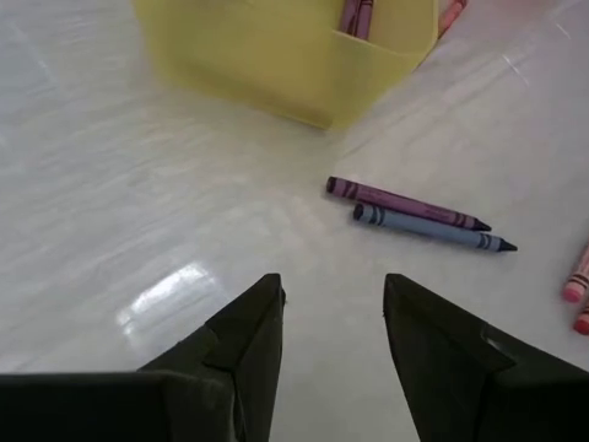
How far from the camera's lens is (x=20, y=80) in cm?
18.0

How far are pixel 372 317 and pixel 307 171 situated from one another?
7.7cm

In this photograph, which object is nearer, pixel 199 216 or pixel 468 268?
pixel 199 216

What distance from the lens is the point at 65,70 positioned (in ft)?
0.614

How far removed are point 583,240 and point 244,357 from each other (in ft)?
0.804

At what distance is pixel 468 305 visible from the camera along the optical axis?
19.7 centimetres

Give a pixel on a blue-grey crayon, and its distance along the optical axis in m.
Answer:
(431, 230), 0.200 m

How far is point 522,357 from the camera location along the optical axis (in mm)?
61

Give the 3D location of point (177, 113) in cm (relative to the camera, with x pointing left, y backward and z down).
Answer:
(5.7, -19.4, -5.2)

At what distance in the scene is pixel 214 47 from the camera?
175 millimetres

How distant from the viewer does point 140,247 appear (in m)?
0.167

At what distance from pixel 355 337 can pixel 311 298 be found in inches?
1.02

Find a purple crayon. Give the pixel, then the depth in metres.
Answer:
[404,204], 0.200 metres

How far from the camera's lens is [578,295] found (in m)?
0.208

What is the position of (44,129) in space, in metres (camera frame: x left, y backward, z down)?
(0.110, -0.175, -0.040)

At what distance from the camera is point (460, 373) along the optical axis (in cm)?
6.5

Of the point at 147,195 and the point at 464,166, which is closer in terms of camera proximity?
the point at 147,195

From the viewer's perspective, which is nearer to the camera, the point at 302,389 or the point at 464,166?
the point at 302,389

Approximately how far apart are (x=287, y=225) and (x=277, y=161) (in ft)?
0.111
